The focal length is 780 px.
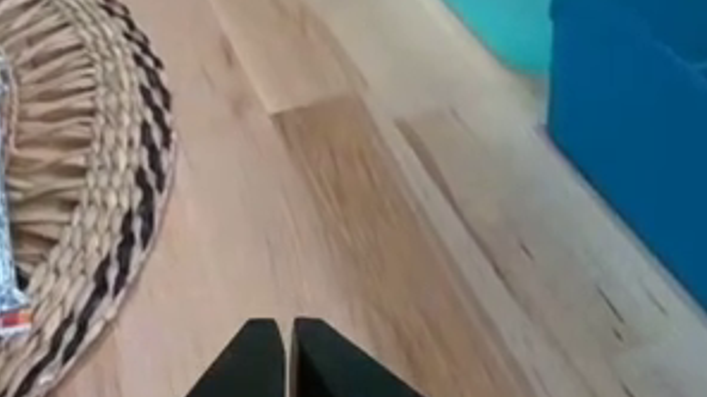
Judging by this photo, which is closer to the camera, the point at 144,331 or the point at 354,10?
the point at 144,331

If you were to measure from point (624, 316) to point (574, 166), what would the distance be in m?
0.067

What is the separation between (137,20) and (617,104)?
212 mm

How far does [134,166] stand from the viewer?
0.961 ft

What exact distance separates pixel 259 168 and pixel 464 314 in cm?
9.2

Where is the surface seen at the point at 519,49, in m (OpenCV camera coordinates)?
(0.063, -0.058, 0.333)

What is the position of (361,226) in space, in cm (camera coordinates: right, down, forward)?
(0.2, 0.9, 27.9)

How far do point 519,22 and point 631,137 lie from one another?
0.076 m

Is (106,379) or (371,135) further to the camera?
(371,135)

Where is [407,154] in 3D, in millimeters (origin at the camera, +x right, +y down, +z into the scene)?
(18, -16, 306)

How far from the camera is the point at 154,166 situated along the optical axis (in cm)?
29.4

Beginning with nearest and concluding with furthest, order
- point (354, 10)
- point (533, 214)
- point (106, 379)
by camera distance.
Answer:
point (106, 379), point (533, 214), point (354, 10)

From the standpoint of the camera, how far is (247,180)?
29.2 cm

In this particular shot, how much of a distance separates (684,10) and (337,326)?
0.581 feet

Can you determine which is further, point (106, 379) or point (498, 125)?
point (498, 125)

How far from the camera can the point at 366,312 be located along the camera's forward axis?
25.3cm

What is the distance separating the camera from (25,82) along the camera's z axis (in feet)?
1.045

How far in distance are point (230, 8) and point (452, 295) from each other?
18.7 centimetres

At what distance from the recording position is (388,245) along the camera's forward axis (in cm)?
27.4

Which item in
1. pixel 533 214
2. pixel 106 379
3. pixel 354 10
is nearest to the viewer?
pixel 106 379

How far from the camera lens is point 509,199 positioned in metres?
0.292

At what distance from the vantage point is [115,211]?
276mm

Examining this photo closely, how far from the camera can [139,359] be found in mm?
235
